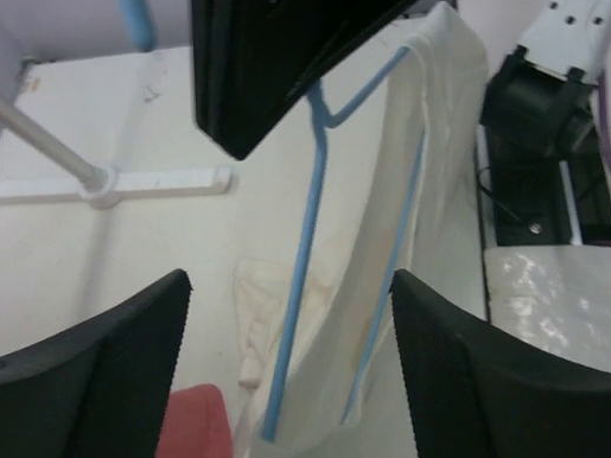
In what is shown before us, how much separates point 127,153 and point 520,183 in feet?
1.663

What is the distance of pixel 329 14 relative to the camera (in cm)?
11.4

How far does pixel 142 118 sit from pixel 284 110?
61.0 centimetres

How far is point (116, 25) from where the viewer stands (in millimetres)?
760

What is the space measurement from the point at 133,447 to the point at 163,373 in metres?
0.021

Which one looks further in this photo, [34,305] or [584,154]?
[34,305]

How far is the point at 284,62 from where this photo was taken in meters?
0.113

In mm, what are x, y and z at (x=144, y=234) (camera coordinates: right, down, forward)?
(-203, 7, 583)

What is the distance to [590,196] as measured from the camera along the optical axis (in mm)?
470

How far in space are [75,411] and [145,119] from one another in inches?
25.56

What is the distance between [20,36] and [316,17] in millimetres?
897

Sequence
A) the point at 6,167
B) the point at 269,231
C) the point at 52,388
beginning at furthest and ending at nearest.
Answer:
the point at 6,167 > the point at 269,231 > the point at 52,388

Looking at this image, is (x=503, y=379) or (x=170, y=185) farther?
(x=170, y=185)

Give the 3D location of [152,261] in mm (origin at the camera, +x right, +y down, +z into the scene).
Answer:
(-186, 40, 562)

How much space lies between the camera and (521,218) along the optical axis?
18.58 inches

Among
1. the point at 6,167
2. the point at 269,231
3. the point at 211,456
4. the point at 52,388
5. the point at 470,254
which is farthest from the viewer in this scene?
the point at 6,167

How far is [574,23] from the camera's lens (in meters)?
0.347

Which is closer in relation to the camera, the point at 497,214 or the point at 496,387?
the point at 496,387

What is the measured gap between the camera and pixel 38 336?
55.4cm

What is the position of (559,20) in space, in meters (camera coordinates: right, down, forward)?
(0.198, -0.162, 0.352)

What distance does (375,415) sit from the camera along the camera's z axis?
41.9cm

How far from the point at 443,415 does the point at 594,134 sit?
509 millimetres

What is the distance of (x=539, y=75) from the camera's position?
1.212 ft
